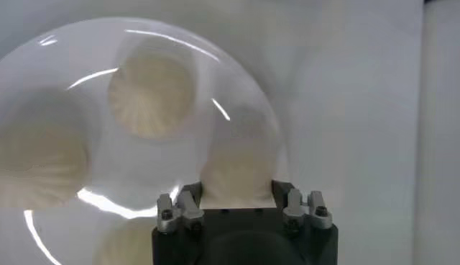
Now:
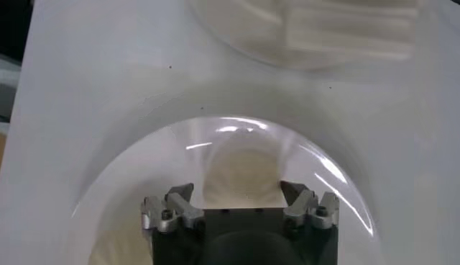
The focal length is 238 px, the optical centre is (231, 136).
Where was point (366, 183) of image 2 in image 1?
[282, 96]
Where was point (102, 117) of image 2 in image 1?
out of view
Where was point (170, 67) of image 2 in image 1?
out of view
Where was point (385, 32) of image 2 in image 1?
out of view
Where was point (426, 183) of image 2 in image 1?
[337, 97]
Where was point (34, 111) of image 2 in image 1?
out of view
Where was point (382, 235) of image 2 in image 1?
[295, 145]
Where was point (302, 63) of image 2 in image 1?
out of view
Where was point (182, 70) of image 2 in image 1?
out of view
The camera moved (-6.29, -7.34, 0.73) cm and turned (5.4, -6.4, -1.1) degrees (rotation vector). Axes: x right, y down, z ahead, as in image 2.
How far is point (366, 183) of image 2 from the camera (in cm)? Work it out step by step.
Match in image 1: (282, 96)
Lens distortion: small
Without the rotation = (282, 96) rotated by (-5.4, 6.4, 1.1) degrees = (310, 119)
Parallax in y = 119 - 183 = -64 px
Pixels from centre = 119 - 136 = -17 px
Depth = (focal length * move down - pixels from centre * move ahead) / parallax = (238 * (-7.34) - (-17) * 0.73) / (-64) = (-1746.92 - (-12.41)) / (-64) = -1734.51 / (-64) = 27.1 cm
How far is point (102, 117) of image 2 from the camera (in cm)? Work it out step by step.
Match in image 1: out of view, so can't triangulate
Depth by eye ~ 26.0 cm
